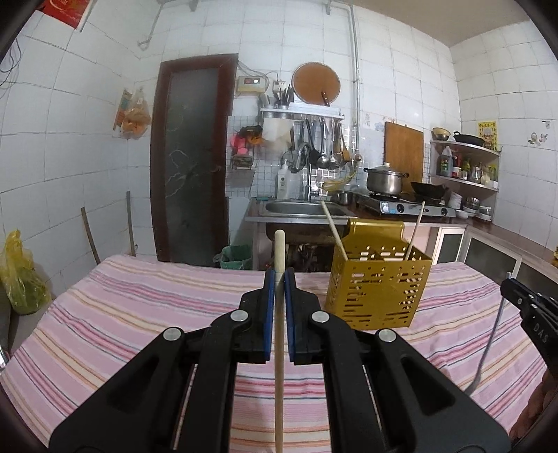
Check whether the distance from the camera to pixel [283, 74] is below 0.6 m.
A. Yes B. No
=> B
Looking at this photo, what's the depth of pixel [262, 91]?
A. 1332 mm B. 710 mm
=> A
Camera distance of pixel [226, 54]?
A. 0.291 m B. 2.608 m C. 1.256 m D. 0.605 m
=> C
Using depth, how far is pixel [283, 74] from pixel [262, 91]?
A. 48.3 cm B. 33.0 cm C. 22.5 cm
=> C
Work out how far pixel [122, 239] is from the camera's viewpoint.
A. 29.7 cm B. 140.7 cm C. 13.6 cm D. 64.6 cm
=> B
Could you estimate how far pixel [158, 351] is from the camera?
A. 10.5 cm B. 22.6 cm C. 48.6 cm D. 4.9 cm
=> D
